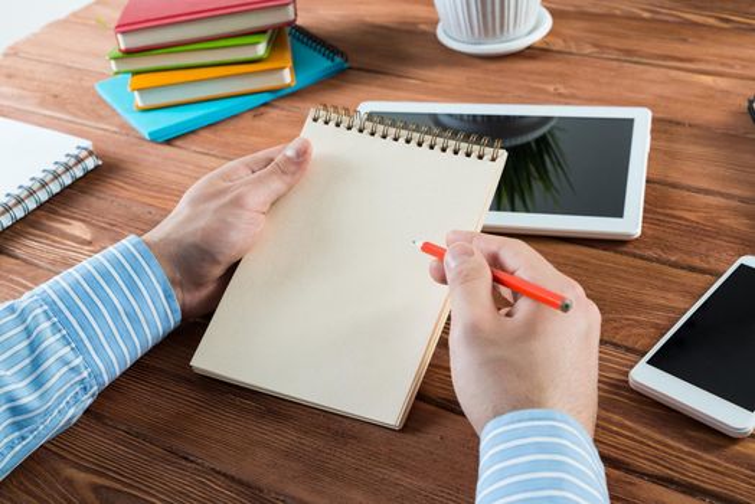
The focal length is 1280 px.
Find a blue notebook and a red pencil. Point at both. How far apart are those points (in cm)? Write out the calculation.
Blue notebook: pixel (219, 110), depth: about 112.2 cm
Red pencil: pixel (509, 281), depth: about 84.6 cm
Offset across the image: about 26.7 cm
Depth offset = 112.2 - 84.6 = 27.6 cm
Straight-line distance = sqrt(offset across the image^2 + depth offset^2) = sqrt(26.7^2 + 27.6^2) = 38.4 cm
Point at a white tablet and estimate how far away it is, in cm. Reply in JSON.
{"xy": [552, 164], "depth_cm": 99.9}
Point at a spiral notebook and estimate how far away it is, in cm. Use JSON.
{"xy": [350, 270], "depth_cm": 90.9}
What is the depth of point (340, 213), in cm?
93.7
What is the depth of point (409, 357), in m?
0.869
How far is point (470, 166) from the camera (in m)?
0.935
